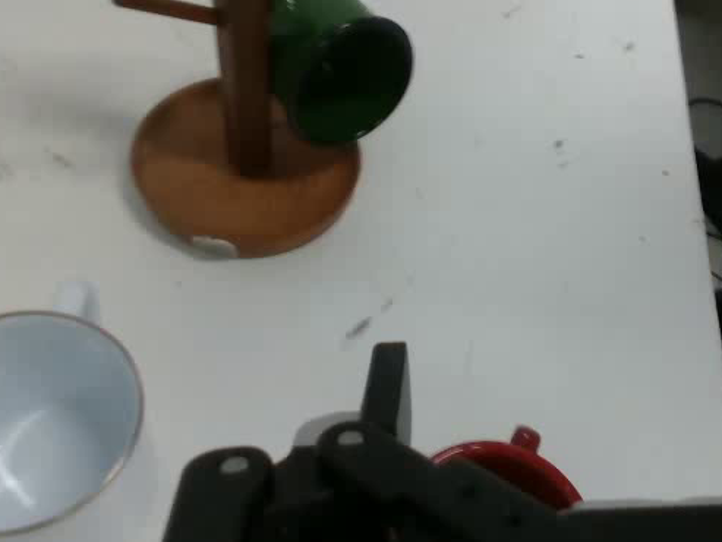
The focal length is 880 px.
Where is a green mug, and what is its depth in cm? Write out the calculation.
Location: (339, 59)
Edges: (270, 58), (412, 58)
Size in pixels = 412 - 270 = 142 px
Actual size ≈ 8.9 cm
Distance from the camera = focal length · actual size / size in pixels = 880 · 8.9 / 142 = 55.2 cm
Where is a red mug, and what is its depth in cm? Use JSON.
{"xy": [514, 462], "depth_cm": 42.9}
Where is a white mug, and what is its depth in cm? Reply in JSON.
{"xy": [68, 484], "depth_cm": 46.4}
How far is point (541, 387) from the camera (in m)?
0.564
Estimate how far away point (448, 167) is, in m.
0.650
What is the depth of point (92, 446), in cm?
47.5
